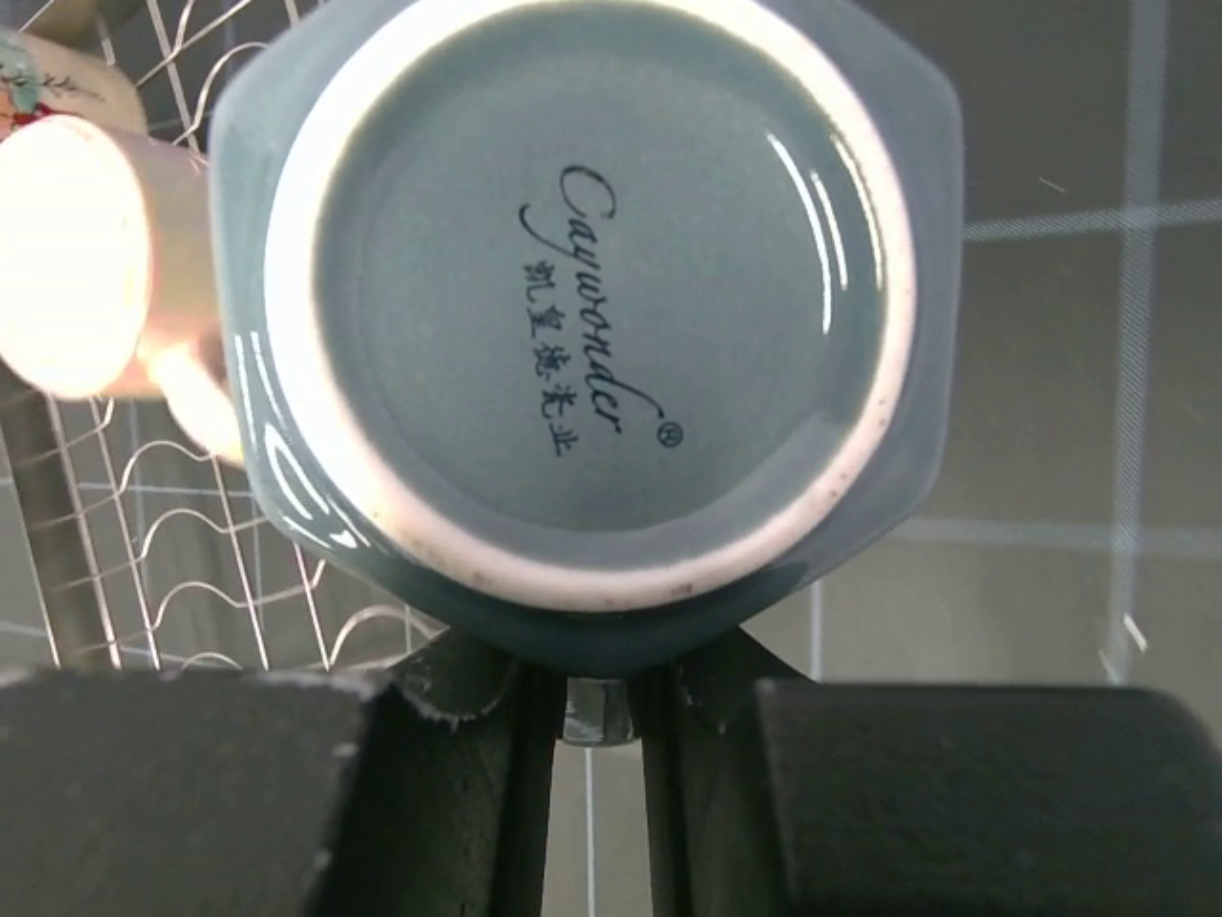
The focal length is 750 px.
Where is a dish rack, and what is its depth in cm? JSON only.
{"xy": [159, 564], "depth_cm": 40.5}
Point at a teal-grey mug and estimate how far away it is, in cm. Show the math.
Pixel: (592, 276)
Endpoints: (228, 338), (951, 338)
Apparent size = 951 - 228 = 723 px
Actual size ≈ 7.5 cm
Depth = focal length * actual size / apparent size = 750 * 7.5 / 723 = 7.8 cm
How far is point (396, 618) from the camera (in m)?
0.338
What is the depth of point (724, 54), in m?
0.073
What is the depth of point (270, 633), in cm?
37.2
